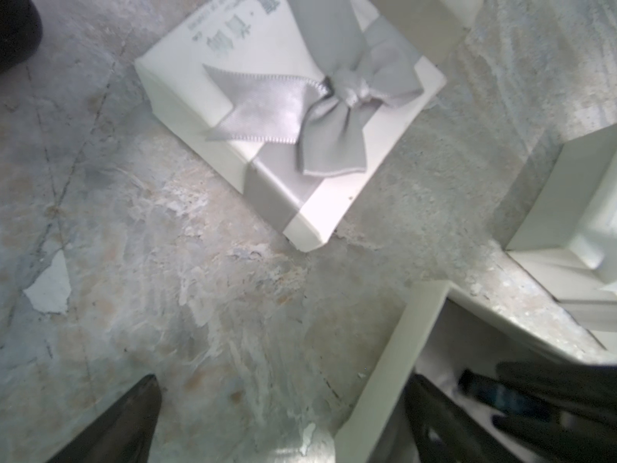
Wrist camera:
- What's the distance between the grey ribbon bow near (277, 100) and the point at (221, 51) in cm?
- 2.1 centimeters
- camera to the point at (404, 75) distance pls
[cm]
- 8.9 centimeters
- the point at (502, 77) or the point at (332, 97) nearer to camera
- the point at (332, 97)
